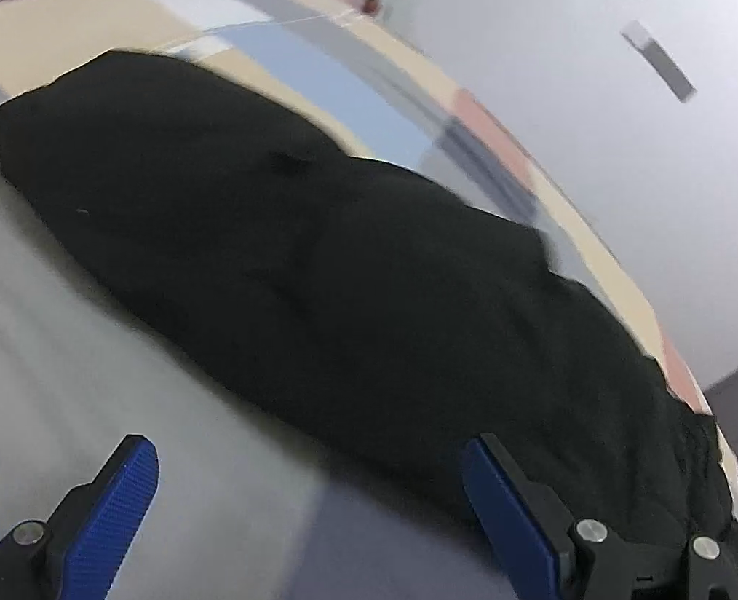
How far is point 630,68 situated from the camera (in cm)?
128.8

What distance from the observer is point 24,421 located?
4.96 inches

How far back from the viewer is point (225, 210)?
196 mm

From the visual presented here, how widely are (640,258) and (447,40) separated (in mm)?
1174

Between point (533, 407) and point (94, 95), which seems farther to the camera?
point (533, 407)

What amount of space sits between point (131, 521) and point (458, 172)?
52.4cm

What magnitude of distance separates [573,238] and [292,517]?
704 mm

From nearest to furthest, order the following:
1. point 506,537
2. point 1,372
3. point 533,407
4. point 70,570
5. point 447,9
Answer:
point 70,570, point 506,537, point 1,372, point 533,407, point 447,9

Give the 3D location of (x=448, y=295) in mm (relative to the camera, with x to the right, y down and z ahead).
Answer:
(39, -2, 213)

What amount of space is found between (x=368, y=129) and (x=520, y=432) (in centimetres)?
34.1

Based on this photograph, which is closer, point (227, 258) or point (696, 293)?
point (227, 258)

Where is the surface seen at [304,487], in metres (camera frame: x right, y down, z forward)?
(-0.028, 0.085, 0.188)

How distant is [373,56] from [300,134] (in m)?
0.49

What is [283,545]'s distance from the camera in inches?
6.55

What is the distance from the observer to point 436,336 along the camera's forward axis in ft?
0.68

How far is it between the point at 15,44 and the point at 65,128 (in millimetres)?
167

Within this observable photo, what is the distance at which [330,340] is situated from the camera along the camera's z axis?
196 mm

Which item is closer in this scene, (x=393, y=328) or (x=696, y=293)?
(x=393, y=328)

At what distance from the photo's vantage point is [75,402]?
0.472 ft

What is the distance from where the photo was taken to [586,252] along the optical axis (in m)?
0.74

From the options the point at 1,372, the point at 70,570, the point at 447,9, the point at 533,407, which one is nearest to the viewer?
the point at 70,570

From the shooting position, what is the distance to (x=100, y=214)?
0.568ft

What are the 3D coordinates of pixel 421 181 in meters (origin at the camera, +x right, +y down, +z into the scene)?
(0.031, -0.067, 0.247)
